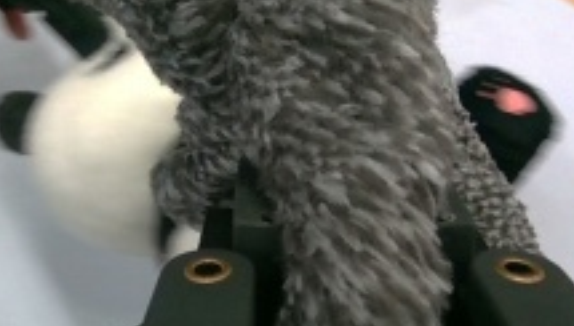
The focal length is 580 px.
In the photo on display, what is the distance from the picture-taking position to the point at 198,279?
2.85 inches

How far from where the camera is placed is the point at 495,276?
0.07 metres

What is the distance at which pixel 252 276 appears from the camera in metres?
0.07

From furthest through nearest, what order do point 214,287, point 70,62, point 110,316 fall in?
point 70,62, point 110,316, point 214,287

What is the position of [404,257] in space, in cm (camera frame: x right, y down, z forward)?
(1.5, 1.2, 7.4)

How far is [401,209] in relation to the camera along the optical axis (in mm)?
76

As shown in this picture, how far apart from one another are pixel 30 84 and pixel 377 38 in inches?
14.54

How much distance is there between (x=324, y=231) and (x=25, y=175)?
1.056 feet

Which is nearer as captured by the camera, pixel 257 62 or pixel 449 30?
pixel 257 62

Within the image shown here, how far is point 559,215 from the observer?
0.31 metres

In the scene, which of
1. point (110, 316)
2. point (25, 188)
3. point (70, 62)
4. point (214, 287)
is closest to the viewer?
point (214, 287)

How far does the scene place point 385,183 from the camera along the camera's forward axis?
0.08 m

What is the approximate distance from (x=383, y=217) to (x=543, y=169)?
28.3 cm

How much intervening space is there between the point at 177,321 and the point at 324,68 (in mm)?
40

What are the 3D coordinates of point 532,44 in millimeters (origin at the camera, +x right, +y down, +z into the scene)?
(161, -78, 379)

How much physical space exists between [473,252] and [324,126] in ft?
0.09

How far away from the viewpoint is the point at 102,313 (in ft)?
0.98

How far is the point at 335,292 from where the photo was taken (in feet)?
0.24

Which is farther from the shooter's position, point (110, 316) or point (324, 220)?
point (110, 316)

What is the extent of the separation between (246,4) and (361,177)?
3.3 centimetres

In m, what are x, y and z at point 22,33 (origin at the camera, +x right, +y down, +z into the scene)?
(-0.152, -0.075, 0.330)

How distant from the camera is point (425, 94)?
8.2cm

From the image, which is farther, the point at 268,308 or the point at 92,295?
the point at 92,295
